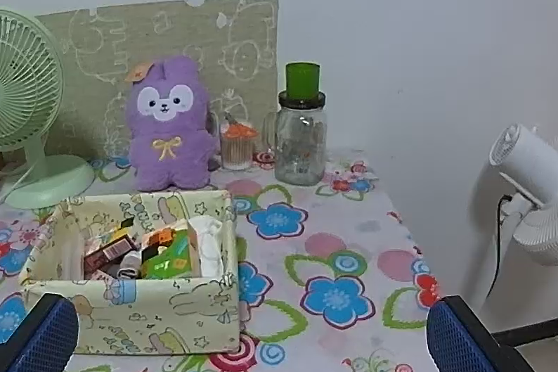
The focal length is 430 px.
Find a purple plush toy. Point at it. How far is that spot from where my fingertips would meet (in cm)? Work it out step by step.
Where the fingertips would meet: at (255, 296), depth ≈ 12.9 cm
Purple plush toy: at (169, 137), depth ≈ 66.5 cm
Ahead = object depth - fingertip depth = 66.5 - 12.9 = 53.6 cm
Right of the fingertips ≈ -13.0 cm
Down from the fingertips ≈ -9.7 cm
Distance = √(ahead² + right² + down²) = √(53.6² + (-13.0)² + (-9.7)²) = 56.0 cm
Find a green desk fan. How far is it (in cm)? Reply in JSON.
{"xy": [1, 103], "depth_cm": 52.3}
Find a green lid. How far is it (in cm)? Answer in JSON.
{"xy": [303, 81], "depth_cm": 63.0}
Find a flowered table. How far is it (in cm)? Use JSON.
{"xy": [325, 370], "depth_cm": 37.3}
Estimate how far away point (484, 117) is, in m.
0.799
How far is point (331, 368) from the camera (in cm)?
37.3
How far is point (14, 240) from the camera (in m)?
0.563
